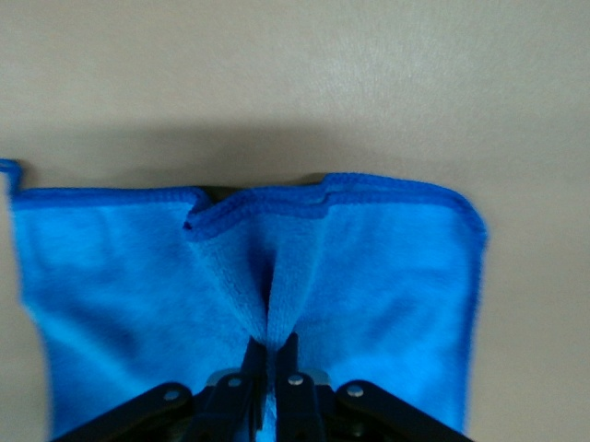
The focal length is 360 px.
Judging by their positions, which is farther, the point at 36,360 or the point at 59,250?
the point at 36,360

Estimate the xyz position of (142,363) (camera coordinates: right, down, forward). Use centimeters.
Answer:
(-7.4, 6.7, 16.9)

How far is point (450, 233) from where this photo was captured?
15.9cm

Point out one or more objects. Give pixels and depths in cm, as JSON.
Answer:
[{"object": "towel", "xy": [273, 286], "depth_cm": 14.3}]

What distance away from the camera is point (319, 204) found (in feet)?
0.48

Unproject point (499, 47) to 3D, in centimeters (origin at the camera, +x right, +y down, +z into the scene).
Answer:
(8.0, -6.9, 14.0)

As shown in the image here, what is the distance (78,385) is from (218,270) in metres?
0.10

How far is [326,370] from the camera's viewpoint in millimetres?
167

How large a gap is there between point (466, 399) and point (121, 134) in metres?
0.21

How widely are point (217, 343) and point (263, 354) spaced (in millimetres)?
34

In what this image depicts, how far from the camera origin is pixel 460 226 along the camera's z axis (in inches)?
6.24

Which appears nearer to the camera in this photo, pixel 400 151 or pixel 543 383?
pixel 400 151

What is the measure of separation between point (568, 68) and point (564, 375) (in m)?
0.15

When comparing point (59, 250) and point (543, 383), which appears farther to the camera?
point (543, 383)

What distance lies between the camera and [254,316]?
0.14 m

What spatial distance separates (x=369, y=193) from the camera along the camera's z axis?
151 millimetres

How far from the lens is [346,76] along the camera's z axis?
14.4cm

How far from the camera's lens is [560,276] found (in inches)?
6.53
